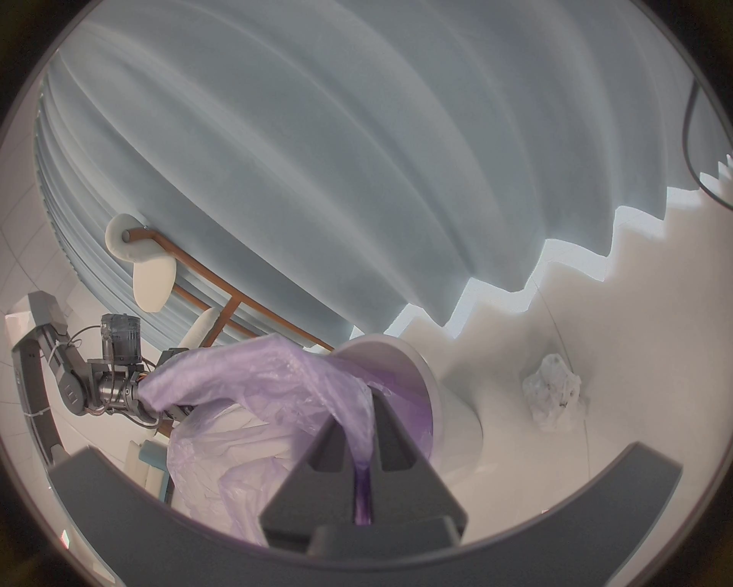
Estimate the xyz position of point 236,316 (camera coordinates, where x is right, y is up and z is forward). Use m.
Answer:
(-0.516, -0.089, 0.699)

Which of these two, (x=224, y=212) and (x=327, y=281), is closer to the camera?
(x=224, y=212)

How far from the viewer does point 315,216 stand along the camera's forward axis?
1.229 feet

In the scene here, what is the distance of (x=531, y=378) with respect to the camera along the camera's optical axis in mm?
255

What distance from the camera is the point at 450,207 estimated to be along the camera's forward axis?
0.943 feet

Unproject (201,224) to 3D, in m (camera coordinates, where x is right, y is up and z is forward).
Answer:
(-0.403, 0.169, 0.379)

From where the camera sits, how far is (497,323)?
37.0 cm

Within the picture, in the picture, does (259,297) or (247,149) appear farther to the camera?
(259,297)

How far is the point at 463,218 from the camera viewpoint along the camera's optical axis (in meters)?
0.286

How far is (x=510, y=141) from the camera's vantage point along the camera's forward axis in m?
0.188

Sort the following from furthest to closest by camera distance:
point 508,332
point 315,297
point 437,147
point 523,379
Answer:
point 315,297
point 508,332
point 523,379
point 437,147

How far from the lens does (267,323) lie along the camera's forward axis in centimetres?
71.3

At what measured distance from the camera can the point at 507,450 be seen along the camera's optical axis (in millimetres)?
221

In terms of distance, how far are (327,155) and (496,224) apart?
0.843 ft

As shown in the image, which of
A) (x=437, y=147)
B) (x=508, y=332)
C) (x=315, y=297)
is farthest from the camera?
(x=315, y=297)

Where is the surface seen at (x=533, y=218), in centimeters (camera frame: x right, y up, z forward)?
(28.5, 12.9, 26.1)

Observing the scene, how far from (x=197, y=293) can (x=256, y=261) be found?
0.401m

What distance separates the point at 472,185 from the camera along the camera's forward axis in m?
0.217

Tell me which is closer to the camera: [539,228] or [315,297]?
[539,228]

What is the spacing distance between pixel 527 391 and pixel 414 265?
11.55 inches

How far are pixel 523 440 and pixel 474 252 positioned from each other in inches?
13.23

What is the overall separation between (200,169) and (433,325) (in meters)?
0.614

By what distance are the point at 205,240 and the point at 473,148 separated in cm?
56.6
